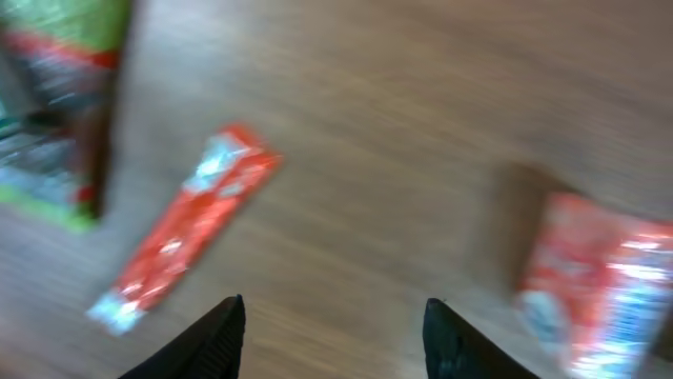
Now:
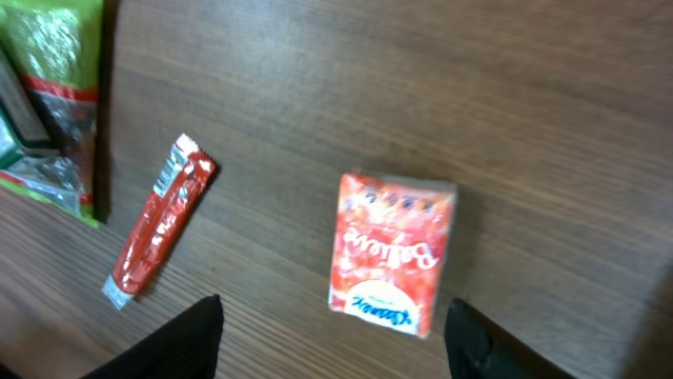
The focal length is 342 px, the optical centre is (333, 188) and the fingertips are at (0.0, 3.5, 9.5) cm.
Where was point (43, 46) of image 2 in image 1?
out of view
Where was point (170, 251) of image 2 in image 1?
[201, 258]
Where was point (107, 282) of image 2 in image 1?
[101, 300]
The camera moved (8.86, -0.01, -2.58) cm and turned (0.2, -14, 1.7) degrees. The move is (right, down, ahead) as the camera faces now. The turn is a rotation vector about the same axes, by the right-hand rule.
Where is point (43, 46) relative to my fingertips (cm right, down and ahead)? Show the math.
Same point in image 1: out of view, so can't triangulate
Depth by eye ≈ 21.5 cm
Right of the camera ≈ -18.4 cm
Down from the camera ≈ -9.0 cm
From the fingertips = (right, down, depth) - fingertips = (-18.4, -9.0, 21.5) - (0.0, 3.5, 9.5) = (-18.4, -12.5, 12.0) cm
Between the fingers? no
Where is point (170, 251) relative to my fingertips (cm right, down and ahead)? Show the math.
Same point in image 1: (201, 258)
Lens distortion: small
With the camera's turn undone = (201, 258) rotated by (-0.2, 14, -1.7) degrees = (292, 258)
Disparity in x = 292 - 170 = 122 px
Pixels from centre = 292 - 333 = -41 px
Depth = (focal length * move right - pixels from centre * move ahead) / disparity = (342 * 8.86 - (-41) * (-2.58)) / 122 = (3030.12 - 105.78) / 122 = 2924.34 / 122 = 24.0 cm
Right of the camera = (x - centre x) * depth / focal length = (170 - 333) * 24.0 / 342 = -11.4 cm
Down from the camera = (y - centre y) * depth / focal length = (251 - 188) * 24.0 / 342 = 4.4 cm
From the fingertips = (right, down, depth) - fingertips = (-11.4, 4.4, 24.0) - (0.0, 3.5, 9.5) = (-11.4, 0.9, 14.5) cm
Between the fingers? no
